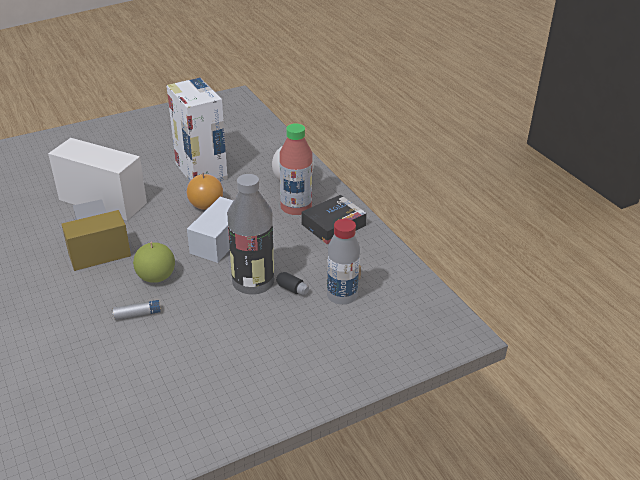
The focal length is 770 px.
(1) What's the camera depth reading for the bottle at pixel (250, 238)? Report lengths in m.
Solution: 1.08 m
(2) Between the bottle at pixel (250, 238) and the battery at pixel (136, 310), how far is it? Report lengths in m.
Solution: 0.19 m
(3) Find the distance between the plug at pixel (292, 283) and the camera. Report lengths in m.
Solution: 1.13 m
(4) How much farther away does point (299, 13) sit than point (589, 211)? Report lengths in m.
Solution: 1.39 m
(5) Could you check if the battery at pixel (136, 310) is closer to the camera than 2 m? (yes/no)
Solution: Yes
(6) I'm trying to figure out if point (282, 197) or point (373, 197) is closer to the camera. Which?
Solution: Point (282, 197)
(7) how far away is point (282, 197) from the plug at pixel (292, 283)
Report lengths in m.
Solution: 0.21 m
